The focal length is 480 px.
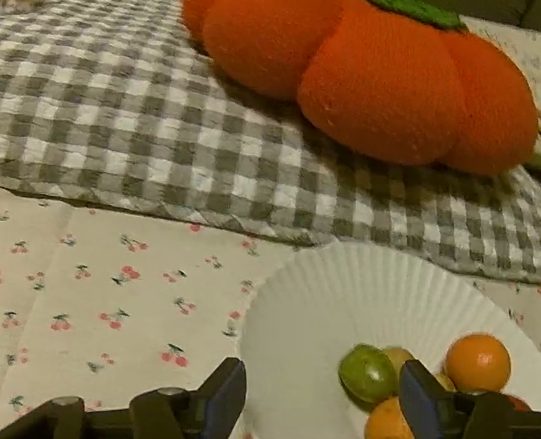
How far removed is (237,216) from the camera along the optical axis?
33.7cm

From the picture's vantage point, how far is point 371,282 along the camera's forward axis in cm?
29.4

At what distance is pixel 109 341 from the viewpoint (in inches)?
9.65

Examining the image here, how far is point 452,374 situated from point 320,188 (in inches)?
6.59

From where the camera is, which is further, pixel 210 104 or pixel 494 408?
pixel 210 104

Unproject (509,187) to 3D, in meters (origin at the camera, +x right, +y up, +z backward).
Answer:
(0.242, 0.036, -0.448)

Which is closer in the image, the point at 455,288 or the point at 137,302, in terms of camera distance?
the point at 137,302

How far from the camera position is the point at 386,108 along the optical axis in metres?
0.327

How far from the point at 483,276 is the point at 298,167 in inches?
7.12

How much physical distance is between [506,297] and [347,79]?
0.219m

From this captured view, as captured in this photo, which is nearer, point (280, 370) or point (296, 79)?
point (280, 370)

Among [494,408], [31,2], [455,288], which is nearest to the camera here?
[494,408]

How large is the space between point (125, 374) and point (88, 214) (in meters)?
0.126

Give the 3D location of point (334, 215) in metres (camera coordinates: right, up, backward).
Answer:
(0.047, 0.003, -0.352)

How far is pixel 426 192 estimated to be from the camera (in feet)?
1.285

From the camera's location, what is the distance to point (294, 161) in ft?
1.176

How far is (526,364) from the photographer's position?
271 mm

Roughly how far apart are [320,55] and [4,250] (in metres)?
0.250

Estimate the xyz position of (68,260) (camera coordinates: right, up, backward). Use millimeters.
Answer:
(-127, -24, -282)

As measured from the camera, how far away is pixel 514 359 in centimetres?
27.6

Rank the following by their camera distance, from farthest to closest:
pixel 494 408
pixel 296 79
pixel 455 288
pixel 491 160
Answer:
pixel 491 160
pixel 296 79
pixel 455 288
pixel 494 408

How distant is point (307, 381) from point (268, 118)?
0.703 feet

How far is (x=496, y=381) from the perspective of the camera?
23.8 centimetres
